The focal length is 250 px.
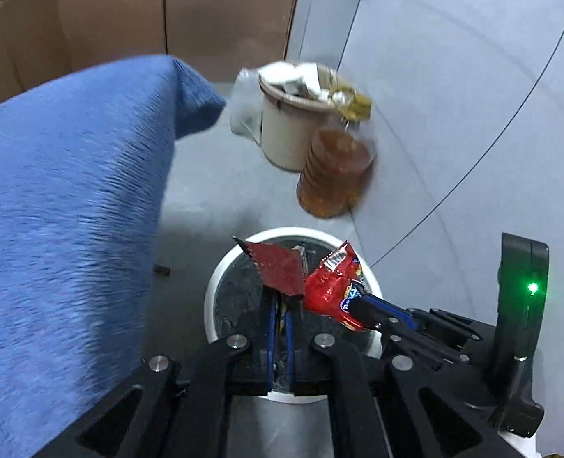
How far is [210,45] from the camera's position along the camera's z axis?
0.70 metres

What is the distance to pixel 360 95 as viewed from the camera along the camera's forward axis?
1.490 ft

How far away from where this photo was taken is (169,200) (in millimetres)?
662

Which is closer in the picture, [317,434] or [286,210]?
[317,434]

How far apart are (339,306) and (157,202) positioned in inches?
6.87

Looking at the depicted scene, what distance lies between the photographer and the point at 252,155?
0.79 m

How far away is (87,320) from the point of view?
0.09 metres

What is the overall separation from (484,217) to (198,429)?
1.329 feet

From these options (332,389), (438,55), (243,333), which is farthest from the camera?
(438,55)

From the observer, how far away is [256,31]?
0.68 metres

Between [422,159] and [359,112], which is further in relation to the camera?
[359,112]

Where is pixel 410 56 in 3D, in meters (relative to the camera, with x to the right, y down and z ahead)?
(0.263, -0.350, 0.374)

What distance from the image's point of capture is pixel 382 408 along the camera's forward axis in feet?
0.20

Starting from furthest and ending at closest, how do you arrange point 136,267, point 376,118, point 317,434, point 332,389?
point 376,118 > point 317,434 > point 136,267 > point 332,389

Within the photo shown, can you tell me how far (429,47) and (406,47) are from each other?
0.08 metres

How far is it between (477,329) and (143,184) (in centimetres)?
28.6

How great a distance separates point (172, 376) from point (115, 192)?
0.407ft

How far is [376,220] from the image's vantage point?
595 mm

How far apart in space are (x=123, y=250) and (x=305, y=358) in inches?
4.93

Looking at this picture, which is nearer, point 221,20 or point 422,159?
point 422,159

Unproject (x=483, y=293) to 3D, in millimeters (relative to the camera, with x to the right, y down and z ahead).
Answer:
(308, 100, 286)

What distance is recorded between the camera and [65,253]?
0.10 m

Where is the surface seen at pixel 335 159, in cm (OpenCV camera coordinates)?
(11.8, -15.2, 53.0)
